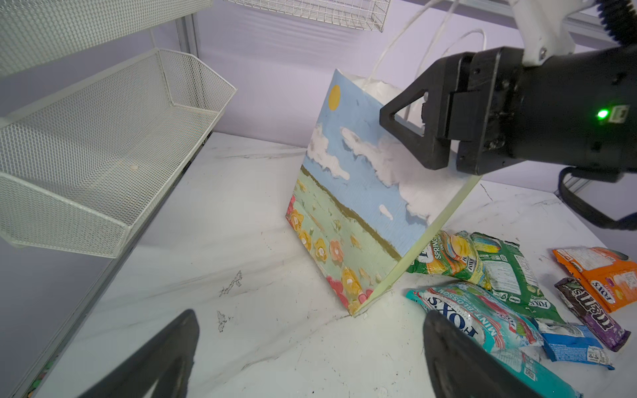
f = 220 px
[INFO] depth reading for the small blue packet seen at (572, 344) (mm): 374
[INFO] the spot at pixel (488, 361) depth estimate (mm): 66
[INFO] the green packet seen at (448, 254) depth value (mm): 435
[INFO] depth to the teal packet seen at (483, 317) (mm): 329
[INFO] the small blue packet seen at (572, 344) distance from the teal packet seen at (483, 317) (mm): 201
